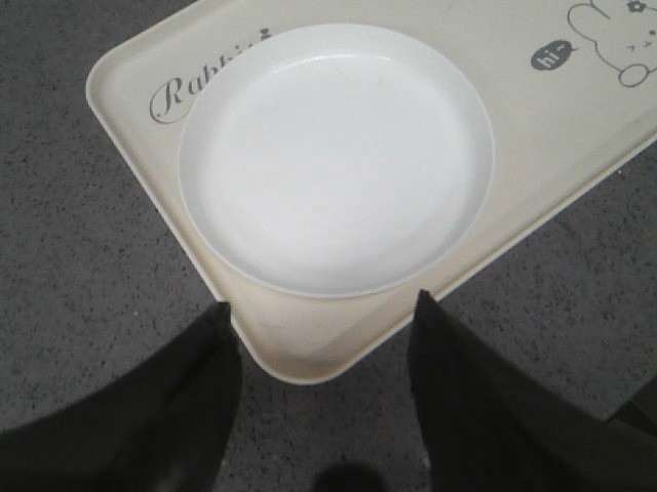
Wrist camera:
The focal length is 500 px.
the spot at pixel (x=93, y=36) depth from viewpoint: 37.2 centimetres.
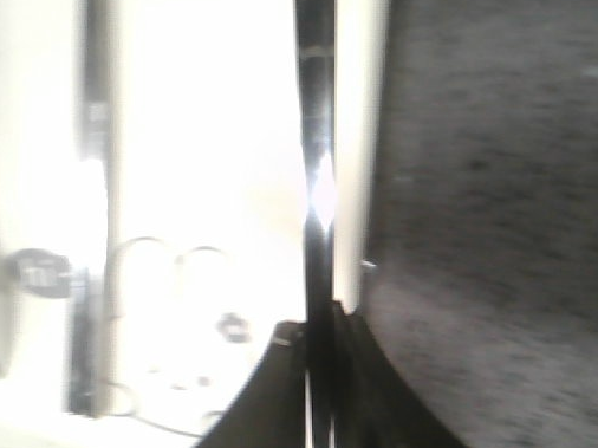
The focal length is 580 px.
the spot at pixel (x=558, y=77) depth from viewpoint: 16.1 centimetres.
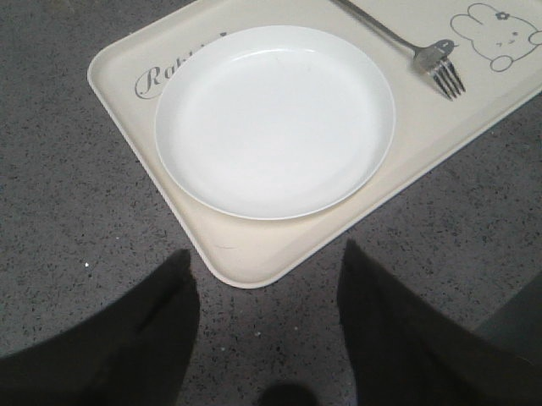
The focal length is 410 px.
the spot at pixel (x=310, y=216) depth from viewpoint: 29.7 centimetres.
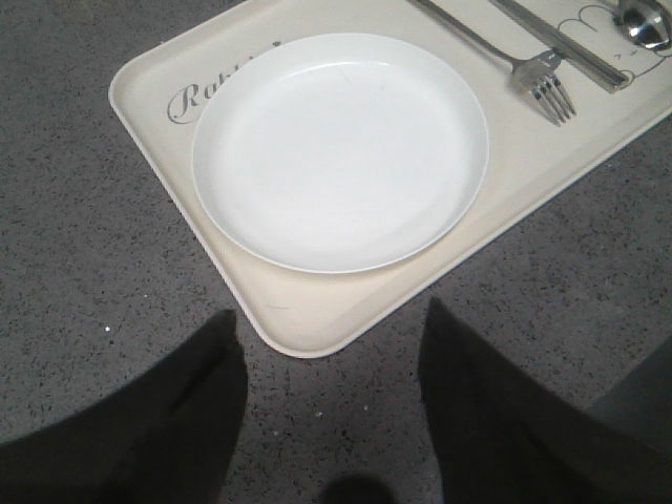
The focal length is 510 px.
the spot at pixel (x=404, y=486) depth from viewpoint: 24.3 centimetres.
